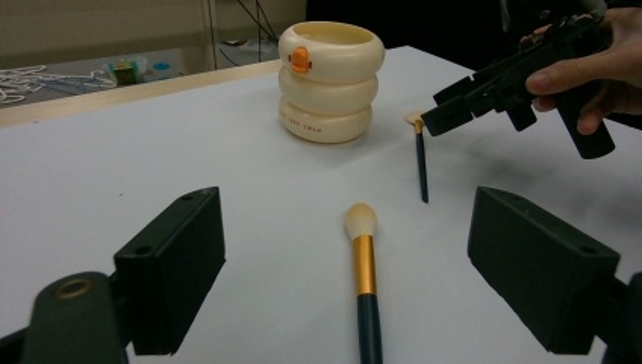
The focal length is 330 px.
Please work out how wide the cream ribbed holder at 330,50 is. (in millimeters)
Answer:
96
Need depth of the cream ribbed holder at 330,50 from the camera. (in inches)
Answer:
11.1
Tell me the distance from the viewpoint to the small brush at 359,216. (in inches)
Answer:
9.6
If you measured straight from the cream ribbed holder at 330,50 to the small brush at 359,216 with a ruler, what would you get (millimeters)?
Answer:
144
